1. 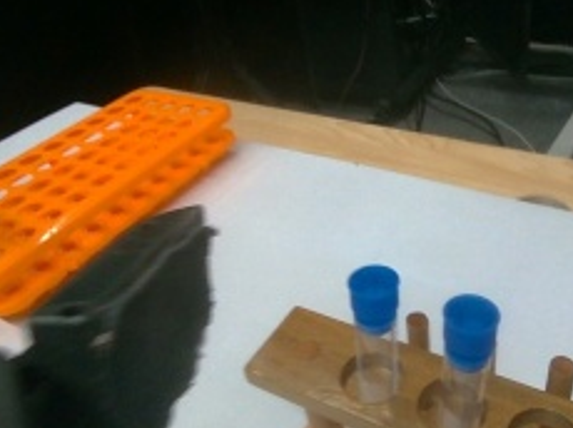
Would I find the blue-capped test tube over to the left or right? right
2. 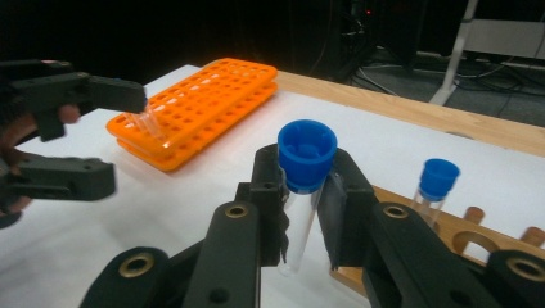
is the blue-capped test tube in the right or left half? right
